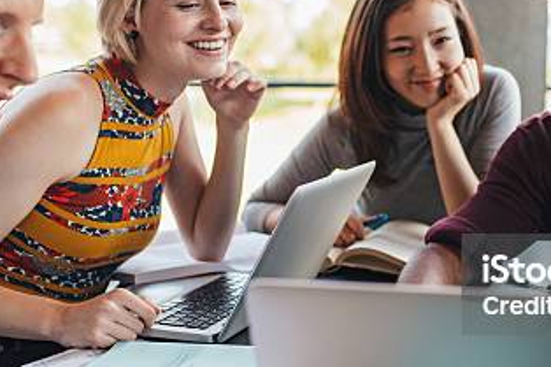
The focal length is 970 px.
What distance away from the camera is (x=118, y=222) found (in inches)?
70.0

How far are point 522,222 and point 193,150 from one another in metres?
0.77

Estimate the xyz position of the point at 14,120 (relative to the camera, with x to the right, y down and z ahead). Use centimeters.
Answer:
(-42, -10, 160)

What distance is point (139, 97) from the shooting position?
5.88 ft

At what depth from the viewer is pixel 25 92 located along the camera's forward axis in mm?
1691

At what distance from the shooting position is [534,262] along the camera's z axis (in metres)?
1.65

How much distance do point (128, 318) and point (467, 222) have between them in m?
0.66

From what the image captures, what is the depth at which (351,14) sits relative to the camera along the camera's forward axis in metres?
2.34

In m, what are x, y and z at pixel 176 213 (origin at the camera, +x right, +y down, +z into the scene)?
(-0.21, 0.06, 2.15)

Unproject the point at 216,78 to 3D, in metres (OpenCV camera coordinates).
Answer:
(-0.12, -0.21, 1.95)

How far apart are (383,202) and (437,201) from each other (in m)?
0.13

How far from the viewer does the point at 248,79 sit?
2.04 metres

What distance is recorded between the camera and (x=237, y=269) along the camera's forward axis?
1.77m

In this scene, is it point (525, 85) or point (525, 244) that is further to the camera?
point (525, 85)

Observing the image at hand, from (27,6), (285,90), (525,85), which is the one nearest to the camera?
(27,6)

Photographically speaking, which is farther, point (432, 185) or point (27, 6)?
point (432, 185)

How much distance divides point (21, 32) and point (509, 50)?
8.39 ft

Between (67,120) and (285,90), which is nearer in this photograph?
(67,120)

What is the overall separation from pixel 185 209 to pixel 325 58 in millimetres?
3348

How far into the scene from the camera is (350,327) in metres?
0.81

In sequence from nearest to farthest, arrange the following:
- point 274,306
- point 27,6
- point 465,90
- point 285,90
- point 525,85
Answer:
point 274,306, point 27,6, point 465,90, point 525,85, point 285,90

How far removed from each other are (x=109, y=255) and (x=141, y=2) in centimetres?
46

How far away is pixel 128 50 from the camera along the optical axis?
1.81 metres
